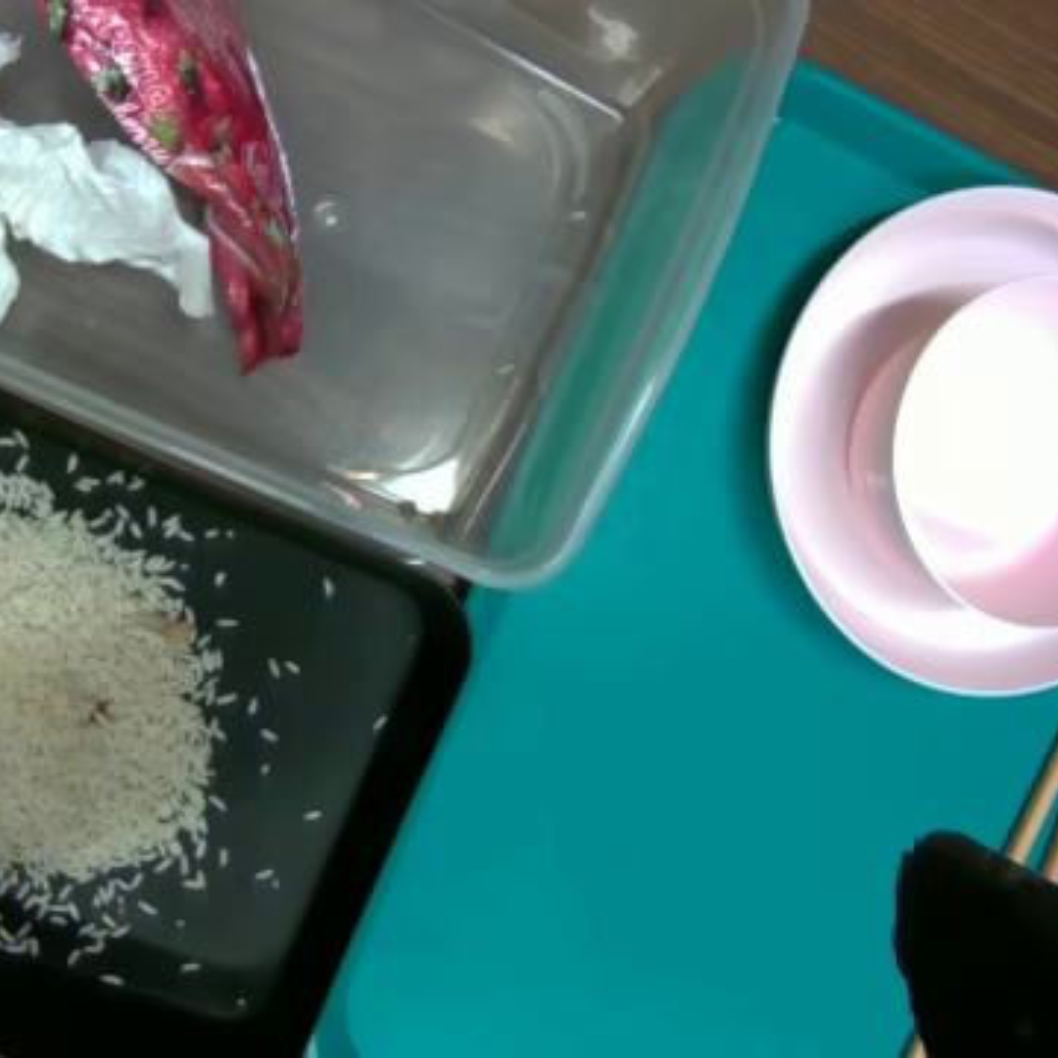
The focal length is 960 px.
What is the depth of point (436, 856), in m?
0.344
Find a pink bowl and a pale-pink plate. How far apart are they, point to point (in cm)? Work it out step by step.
Pink bowl: at (1053, 421), depth ≈ 36.2 cm
Pale-pink plate: at (988, 236), depth ≈ 35.0 cm
Difference across the image ≈ 7.4 cm
Depth difference = 36.2 - 35.0 = 1.2 cm
Total distance = sqrt(difference across the image^2 + depth difference^2) = sqrt(7.4^2 + 1.2^2) = 7.5 cm
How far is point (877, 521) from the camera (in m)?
0.340
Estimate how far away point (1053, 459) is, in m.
0.365
